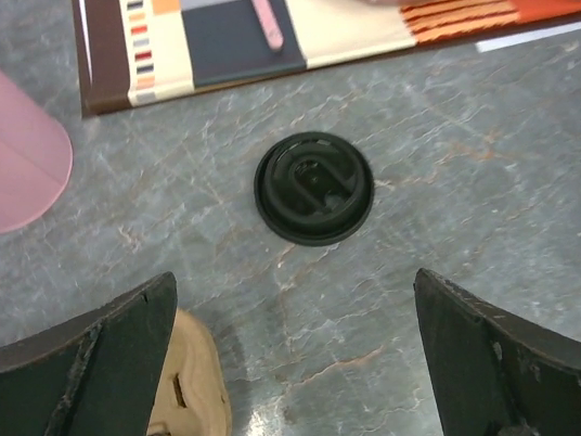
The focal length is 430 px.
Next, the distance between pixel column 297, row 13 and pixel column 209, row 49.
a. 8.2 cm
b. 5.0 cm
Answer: a. 8.2 cm
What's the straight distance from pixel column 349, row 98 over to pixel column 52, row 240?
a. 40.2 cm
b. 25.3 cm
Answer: b. 25.3 cm
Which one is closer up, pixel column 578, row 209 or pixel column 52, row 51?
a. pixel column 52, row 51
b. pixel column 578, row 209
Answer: b. pixel column 578, row 209
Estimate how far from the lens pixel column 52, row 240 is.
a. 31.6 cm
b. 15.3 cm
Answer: a. 31.6 cm
